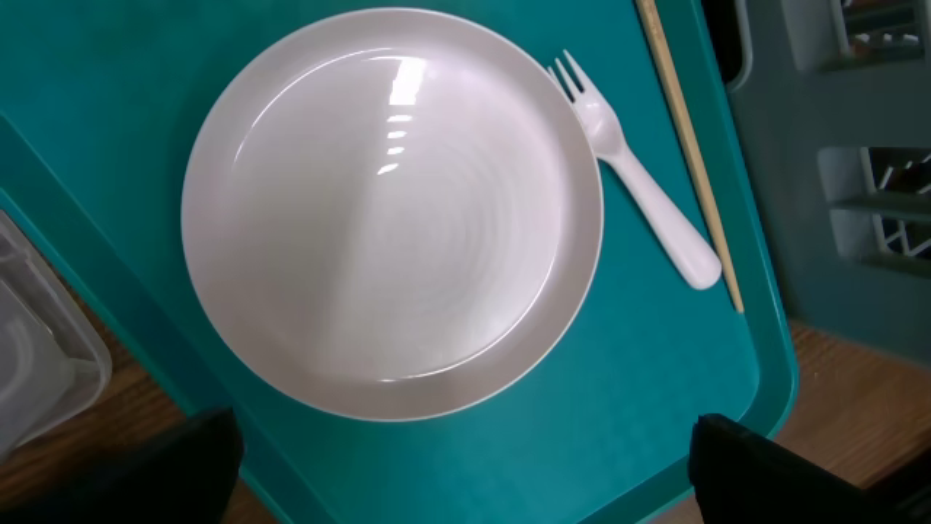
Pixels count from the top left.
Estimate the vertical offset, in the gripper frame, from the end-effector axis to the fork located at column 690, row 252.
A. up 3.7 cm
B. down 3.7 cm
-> B
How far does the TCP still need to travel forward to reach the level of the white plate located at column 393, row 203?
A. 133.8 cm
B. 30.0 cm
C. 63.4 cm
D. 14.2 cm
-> D
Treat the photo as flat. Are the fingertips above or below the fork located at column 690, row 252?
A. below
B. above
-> A
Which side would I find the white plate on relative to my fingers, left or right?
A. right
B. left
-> B
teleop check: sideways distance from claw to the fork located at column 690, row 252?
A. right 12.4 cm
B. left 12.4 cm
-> A
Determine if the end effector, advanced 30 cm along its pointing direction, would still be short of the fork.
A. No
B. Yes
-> A
